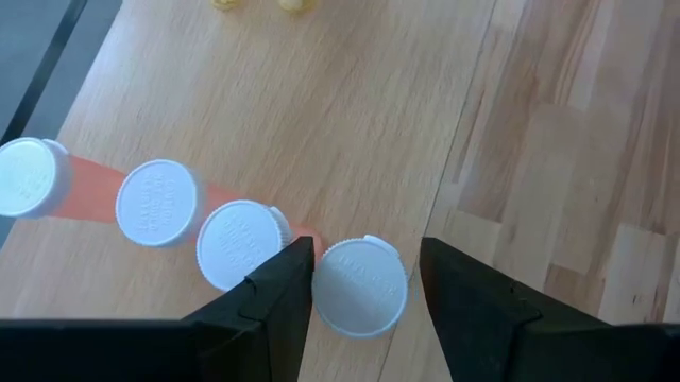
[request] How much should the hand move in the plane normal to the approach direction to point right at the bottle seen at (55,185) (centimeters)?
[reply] Go 10 cm to the left and 2 cm up.
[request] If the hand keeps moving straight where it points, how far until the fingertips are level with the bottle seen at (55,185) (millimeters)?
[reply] Looks like 8 mm.
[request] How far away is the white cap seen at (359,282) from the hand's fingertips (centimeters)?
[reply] About 2 cm.
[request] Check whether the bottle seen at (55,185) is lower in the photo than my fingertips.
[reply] No.
